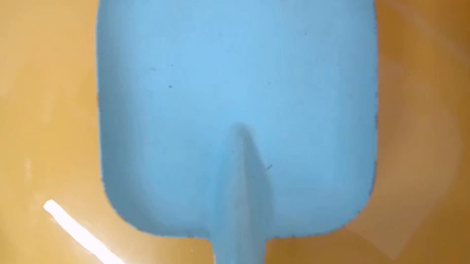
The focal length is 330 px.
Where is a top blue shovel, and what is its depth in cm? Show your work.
Location: (238, 51)
Endpoints: (103, 179), (374, 175)
Size in pixels = sqrt((374 - 103)^2 + (179 - 175)^2) = 271 px
Real size: about 7.8 cm
Distance = focal length * real size / size in pixels = 330 * 7.8 / 271 = 9.5 cm
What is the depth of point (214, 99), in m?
0.092
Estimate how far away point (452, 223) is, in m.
0.114
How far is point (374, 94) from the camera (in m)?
0.097
